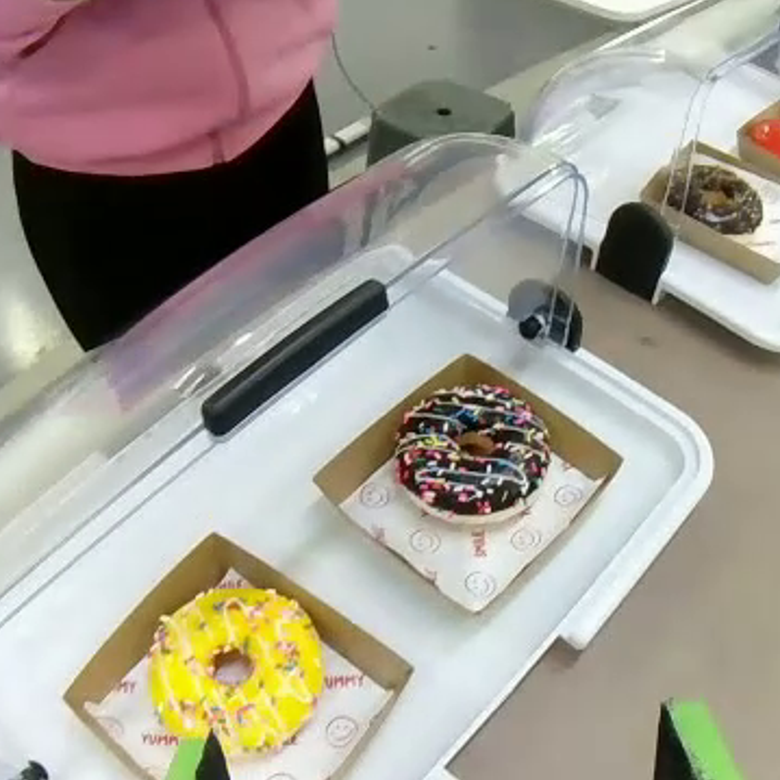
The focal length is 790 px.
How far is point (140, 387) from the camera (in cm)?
30.8
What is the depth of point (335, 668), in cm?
42.4
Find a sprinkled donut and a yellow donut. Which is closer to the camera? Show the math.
Sprinkled donut: pixel (472, 457), depth ≈ 46.2 cm
Yellow donut: pixel (255, 713), depth ≈ 38.0 cm
Depths: 38.0 < 46.2
Closer to the camera: yellow donut
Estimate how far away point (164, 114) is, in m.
0.568
